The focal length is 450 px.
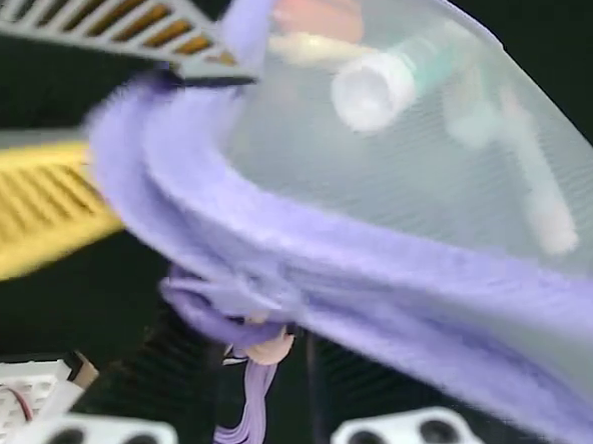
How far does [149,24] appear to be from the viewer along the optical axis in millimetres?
91

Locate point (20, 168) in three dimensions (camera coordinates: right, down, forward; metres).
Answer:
(-0.051, -0.010, 0.085)

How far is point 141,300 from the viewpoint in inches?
10.90

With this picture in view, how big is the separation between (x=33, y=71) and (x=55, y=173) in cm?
17.2

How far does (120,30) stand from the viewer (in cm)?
8.9

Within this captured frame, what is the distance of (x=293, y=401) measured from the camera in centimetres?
30.1

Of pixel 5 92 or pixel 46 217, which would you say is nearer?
pixel 46 217

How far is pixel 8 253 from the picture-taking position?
3.45 inches

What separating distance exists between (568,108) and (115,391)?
0.281 metres

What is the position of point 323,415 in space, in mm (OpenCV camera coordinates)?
(5, 37, 87)

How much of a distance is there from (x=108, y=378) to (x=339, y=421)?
0.148ft

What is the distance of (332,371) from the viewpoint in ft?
0.316

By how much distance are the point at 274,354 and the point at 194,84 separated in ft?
0.247

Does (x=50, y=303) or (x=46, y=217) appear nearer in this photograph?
(x=46, y=217)

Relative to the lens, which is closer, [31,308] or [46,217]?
[46,217]

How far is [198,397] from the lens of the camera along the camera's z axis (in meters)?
0.092

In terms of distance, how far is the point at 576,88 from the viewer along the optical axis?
264 millimetres

